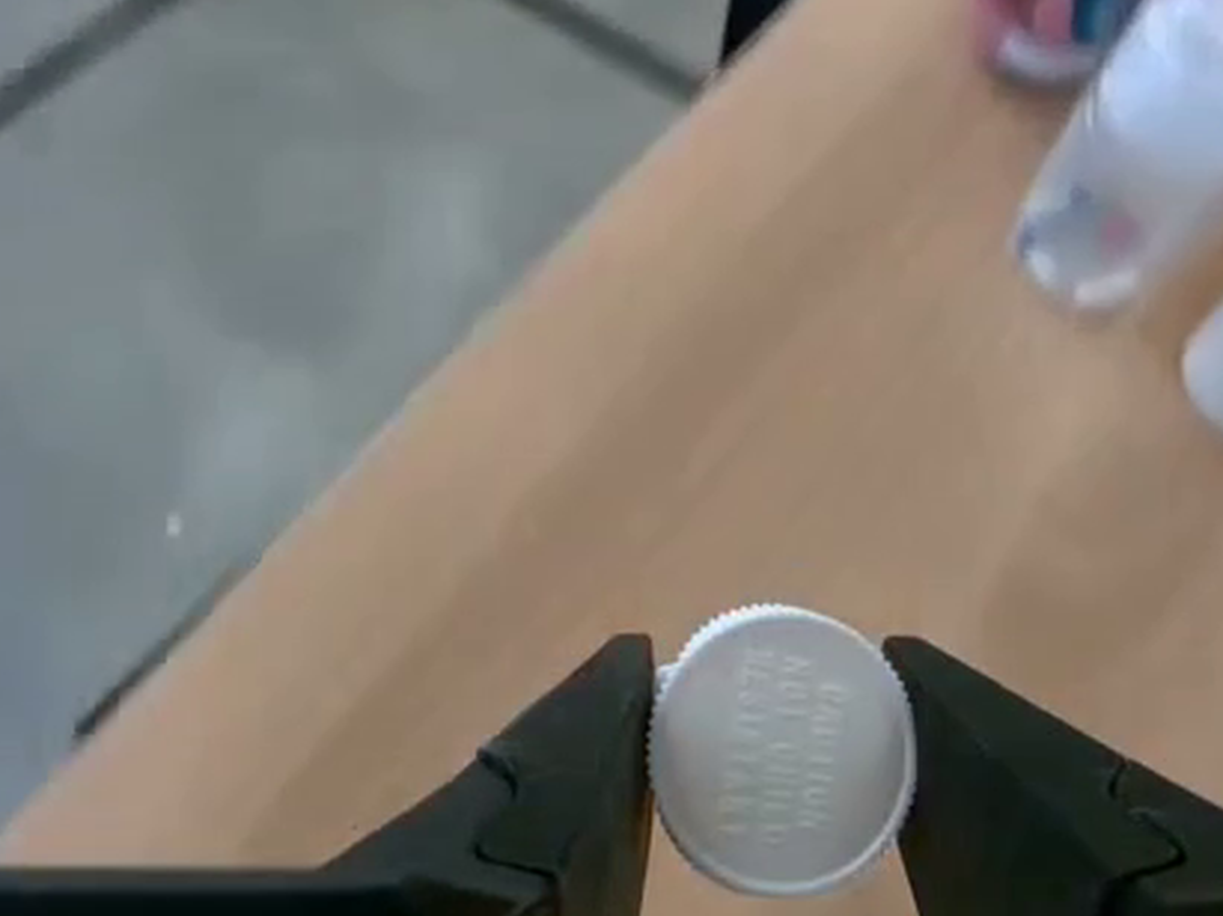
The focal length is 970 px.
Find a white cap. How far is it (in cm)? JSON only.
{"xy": [781, 750], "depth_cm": 9.0}
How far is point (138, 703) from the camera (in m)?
0.165
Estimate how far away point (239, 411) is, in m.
1.279
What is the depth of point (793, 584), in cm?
18.2
